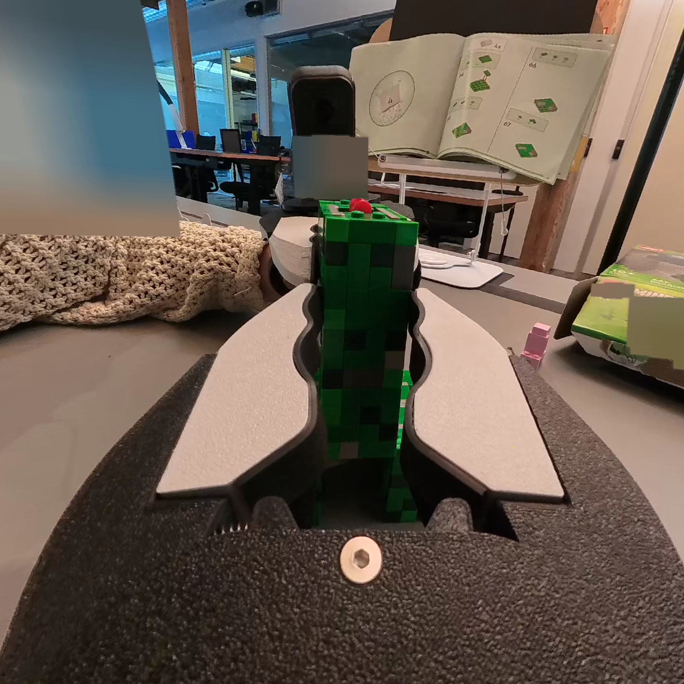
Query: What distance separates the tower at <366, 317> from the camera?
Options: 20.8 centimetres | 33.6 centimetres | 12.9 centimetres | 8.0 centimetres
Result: 12.9 centimetres
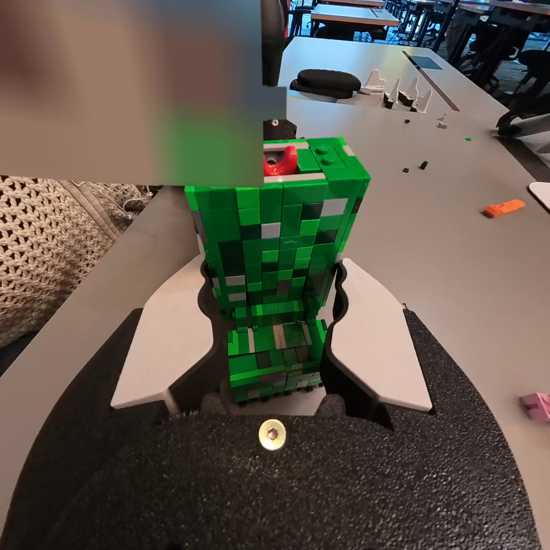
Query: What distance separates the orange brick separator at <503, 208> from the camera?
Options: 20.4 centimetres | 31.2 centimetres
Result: 31.2 centimetres
